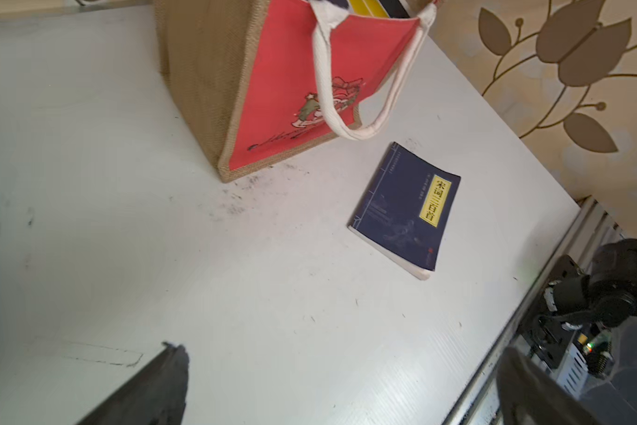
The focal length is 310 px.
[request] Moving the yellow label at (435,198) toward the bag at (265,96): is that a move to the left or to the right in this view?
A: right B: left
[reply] B
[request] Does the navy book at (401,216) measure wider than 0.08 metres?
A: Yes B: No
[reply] A
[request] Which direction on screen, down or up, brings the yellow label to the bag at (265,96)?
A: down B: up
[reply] B
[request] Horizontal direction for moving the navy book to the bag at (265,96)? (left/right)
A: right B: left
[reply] B
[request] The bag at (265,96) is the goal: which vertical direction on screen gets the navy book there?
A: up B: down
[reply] A
